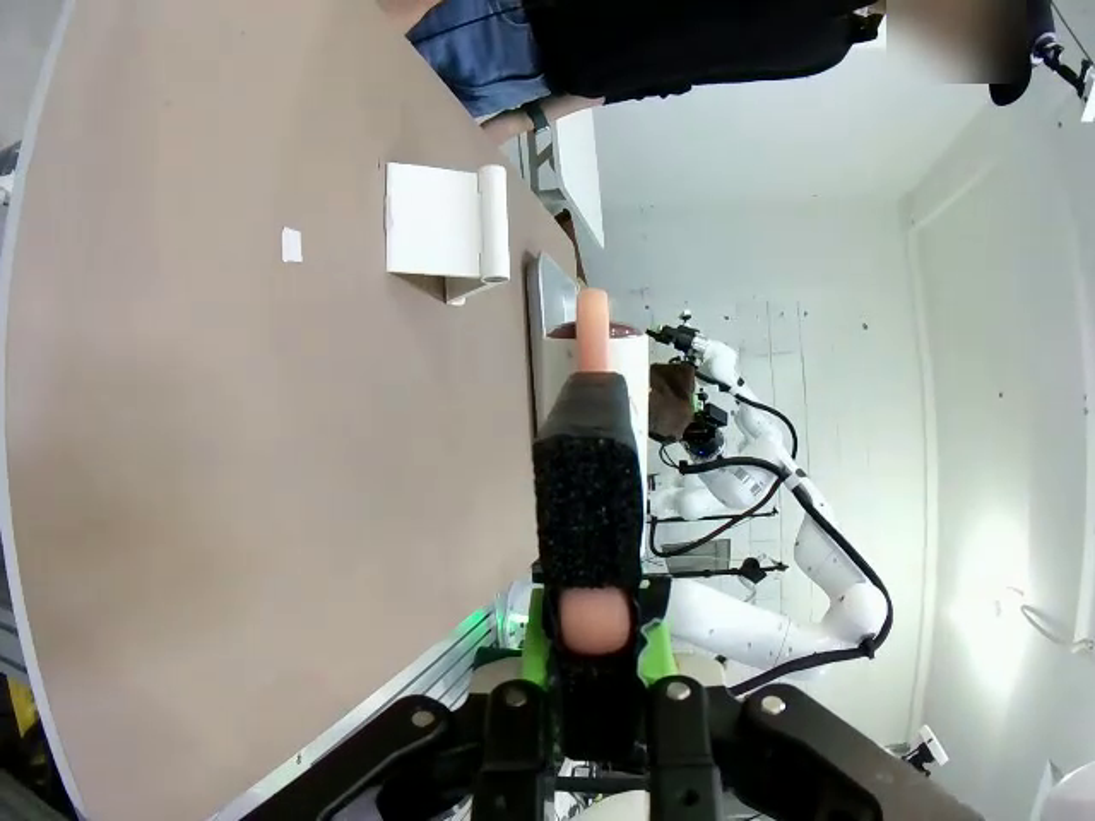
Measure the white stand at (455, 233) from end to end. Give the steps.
Physical size ≈ 10.7 cm
Endpoints: (387, 233), (507, 233)
Size in the image = 507 - 387 = 120 px
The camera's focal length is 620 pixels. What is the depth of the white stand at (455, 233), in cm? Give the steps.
Distance = focal length · physical size / size in the image = 620 · 10.7 / 120 = 55.3 cm
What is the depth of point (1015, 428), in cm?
251.4
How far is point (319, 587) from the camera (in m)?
0.385
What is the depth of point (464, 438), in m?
0.661
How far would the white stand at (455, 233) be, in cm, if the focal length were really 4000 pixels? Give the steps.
Distance = focal length · physical size / size in the image = 4000 · 10.7 / 120 = 356.7 cm
